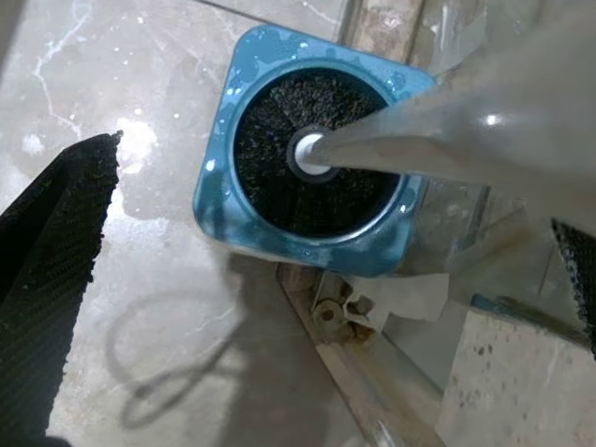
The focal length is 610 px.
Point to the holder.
column 226, row 194

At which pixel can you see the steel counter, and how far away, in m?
I don't see the steel counter anywhere in the frame.

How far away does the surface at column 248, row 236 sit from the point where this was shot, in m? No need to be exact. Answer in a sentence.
The distance from the camera to the surface at column 248, row 236 is 0.29 metres.

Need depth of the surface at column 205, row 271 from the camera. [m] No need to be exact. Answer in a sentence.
The camera's distance to the surface at column 205, row 271 comes out to 0.46 metres.

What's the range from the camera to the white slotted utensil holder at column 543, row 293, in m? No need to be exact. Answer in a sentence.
I don't see any white slotted utensil holder in this image.

